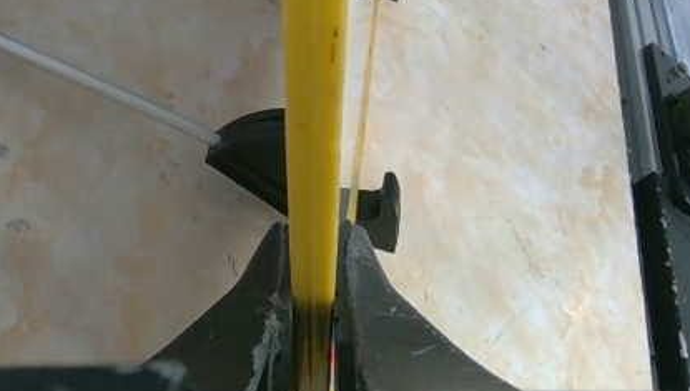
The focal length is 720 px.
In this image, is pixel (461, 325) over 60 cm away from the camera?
No.
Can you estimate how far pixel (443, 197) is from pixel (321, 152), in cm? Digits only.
24.9
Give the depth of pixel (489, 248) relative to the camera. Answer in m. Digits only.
0.335
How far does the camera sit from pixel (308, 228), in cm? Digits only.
9.7
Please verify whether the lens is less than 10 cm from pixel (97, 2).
No.
